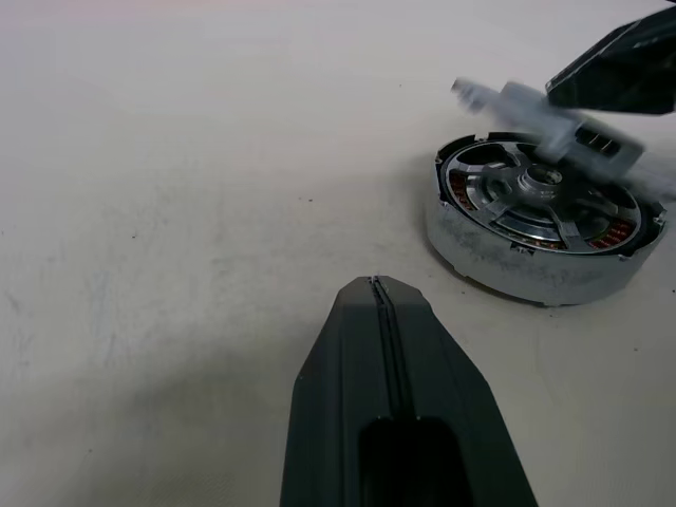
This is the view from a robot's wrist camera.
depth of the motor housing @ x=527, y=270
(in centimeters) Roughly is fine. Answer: 15 centimeters.
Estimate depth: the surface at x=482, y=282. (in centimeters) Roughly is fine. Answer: 16 centimeters.
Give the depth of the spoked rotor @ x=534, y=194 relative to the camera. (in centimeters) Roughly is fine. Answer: 16 centimeters.
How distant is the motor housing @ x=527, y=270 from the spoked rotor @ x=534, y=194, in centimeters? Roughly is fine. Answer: 3 centimeters.
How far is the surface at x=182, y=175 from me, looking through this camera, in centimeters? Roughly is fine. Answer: 22 centimeters.
